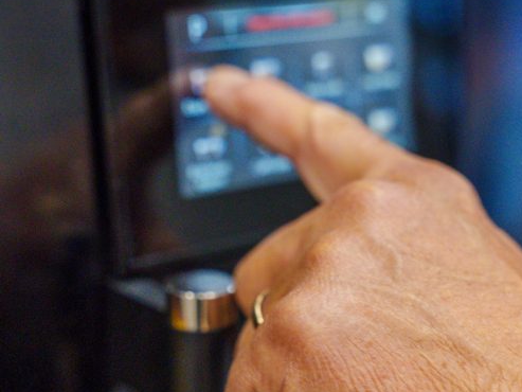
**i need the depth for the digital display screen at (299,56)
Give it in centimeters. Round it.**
It's about 80 cm away.

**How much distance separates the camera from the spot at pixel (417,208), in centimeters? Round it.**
I'd estimate 73 cm.

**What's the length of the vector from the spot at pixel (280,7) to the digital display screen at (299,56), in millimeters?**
It comes to 24 mm.

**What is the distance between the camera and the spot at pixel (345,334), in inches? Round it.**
Depth: 27 in.

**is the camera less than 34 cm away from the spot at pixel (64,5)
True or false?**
False.

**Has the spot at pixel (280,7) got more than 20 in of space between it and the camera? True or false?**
True.

